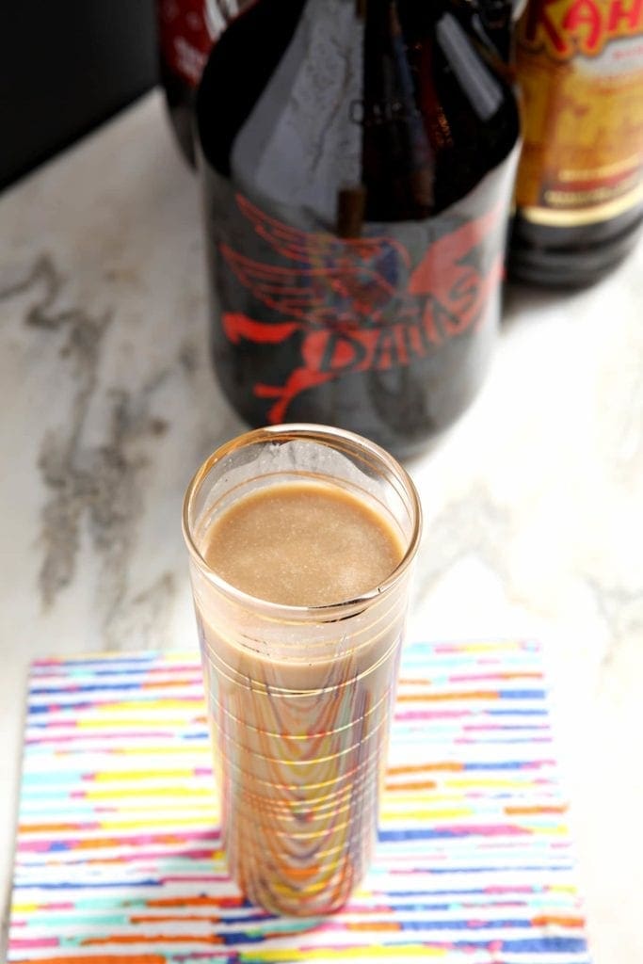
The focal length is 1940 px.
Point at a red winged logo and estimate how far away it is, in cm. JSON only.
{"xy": [358, 298], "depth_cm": 65.8}
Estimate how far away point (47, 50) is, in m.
0.829
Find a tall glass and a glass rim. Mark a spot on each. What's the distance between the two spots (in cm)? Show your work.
Tall glass: at (298, 680), depth: about 53.9 cm
Glass rim: at (328, 440), depth: about 55.8 cm
Offset across the image: about 6.8 cm
Depth offset = 55.8 - 53.9 = 1.9 cm
Distance = sqrt(offset across the image^2 + depth offset^2) = sqrt(6.8^2 + 1.9^2) = 7.1 cm
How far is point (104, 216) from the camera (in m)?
0.848
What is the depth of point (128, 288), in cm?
81.9
